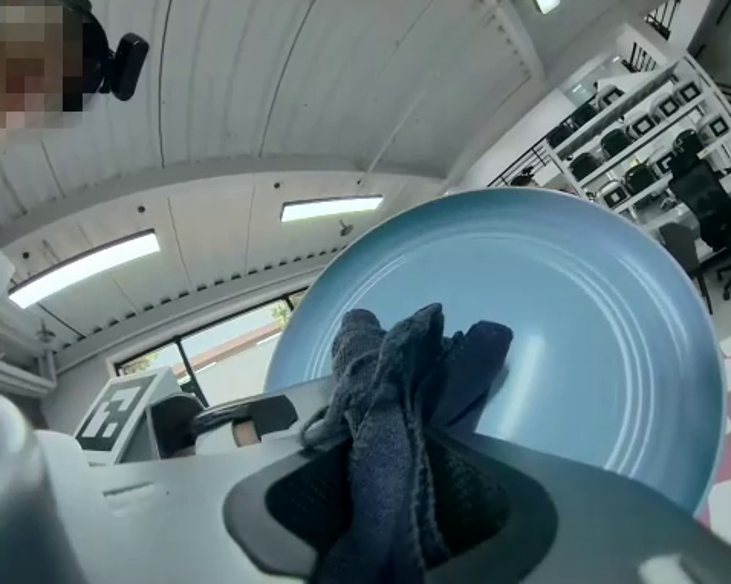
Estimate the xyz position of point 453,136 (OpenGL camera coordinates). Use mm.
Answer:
(1098, 2076, -2636)

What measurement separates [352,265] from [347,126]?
7.479 ft

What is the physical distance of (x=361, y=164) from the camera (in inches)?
93.54

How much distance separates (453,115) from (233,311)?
12.600 feet

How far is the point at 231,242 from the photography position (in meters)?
2.510

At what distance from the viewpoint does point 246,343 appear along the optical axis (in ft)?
10.285

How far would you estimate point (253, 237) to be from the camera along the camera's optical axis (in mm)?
2660

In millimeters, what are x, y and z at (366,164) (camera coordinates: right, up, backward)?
(-14, 1410, -2416)

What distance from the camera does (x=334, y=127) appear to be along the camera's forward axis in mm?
1858

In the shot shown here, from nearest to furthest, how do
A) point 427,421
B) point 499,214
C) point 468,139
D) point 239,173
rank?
1. point 427,421
2. point 499,214
3. point 239,173
4. point 468,139

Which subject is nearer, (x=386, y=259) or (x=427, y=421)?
(x=427, y=421)

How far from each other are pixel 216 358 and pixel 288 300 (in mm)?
1392

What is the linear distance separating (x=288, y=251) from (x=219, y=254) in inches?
40.81

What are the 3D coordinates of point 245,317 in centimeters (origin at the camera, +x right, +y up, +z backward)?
(-179.5, -35.2, -329.3)

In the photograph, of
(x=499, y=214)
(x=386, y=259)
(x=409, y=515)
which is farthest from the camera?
(x=386, y=259)

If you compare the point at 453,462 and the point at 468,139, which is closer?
the point at 453,462

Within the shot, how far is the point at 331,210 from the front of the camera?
2358 mm

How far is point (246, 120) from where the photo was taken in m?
1.397

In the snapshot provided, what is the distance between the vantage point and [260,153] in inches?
68.35

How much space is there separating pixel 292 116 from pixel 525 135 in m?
5.294

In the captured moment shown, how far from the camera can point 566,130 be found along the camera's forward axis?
1.656m

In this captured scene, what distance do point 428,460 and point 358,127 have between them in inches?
98.59

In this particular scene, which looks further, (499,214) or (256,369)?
(256,369)
